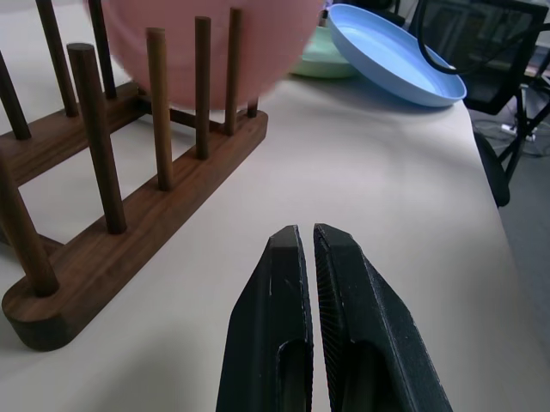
Input: Measure the straight-line distance from the blue plate seen at (395, 56) to point (440, 191). Report lengths in mm. No need to be exact.
Output: 301 mm
Input: Is it the blue plate seen at (395, 56) or point (148, 178) that's farther from the camera?
Output: the blue plate seen at (395, 56)
Input: Between point (329, 203) and point (448, 154), how far is it, in mm? No need to be exact.
Output: 155 mm
Input: Depth ordering question: point (88, 136) in front of point (440, 191) relative to the camera? Answer yes or no.
Output: yes
Input: Find the depth of point (448, 154). Report lengths in mm. No need to be exact.
Output: 310 mm
Input: How far does the camera sit from point (27, 296), in mm? No need to be exact.
Output: 121 mm
Input: How far is it from point (148, 178) over to point (102, 138), in mm? No need to be exact.
Output: 103 mm
Input: Which of point (329, 203) and point (102, 138) is the camera farther from?
Output: point (329, 203)
